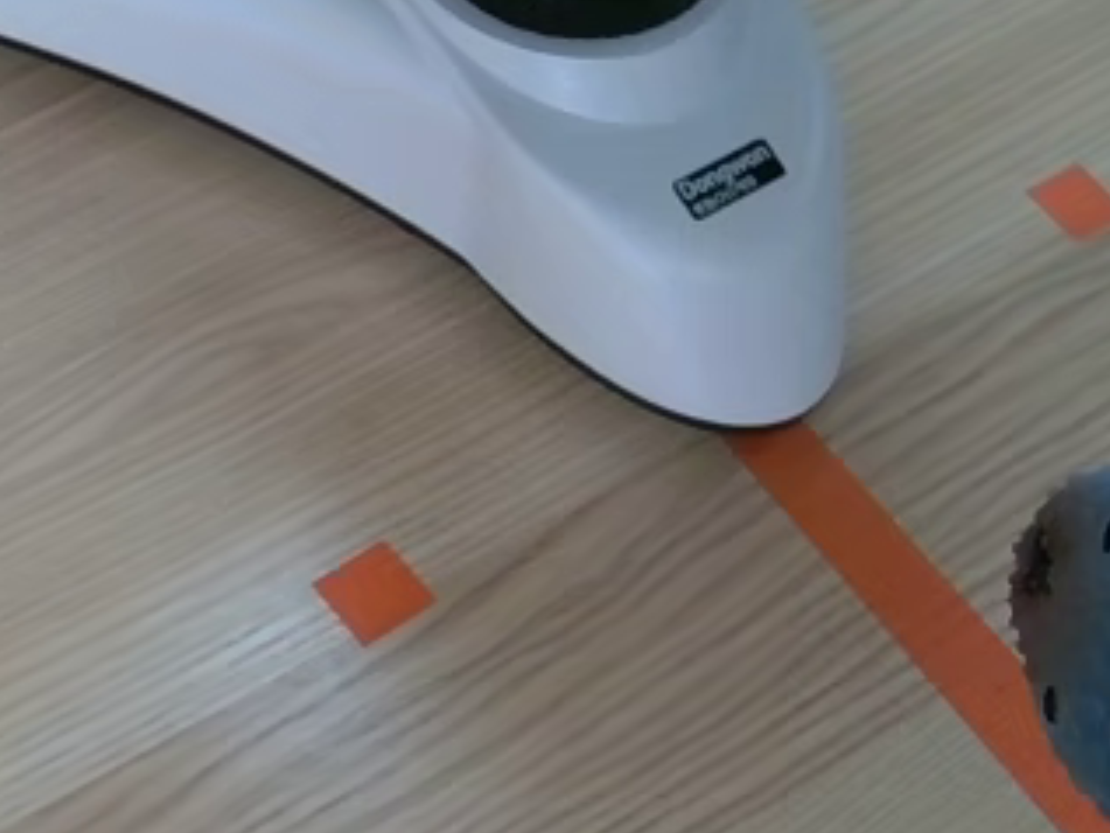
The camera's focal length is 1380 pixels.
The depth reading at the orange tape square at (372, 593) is 311 millimetres.
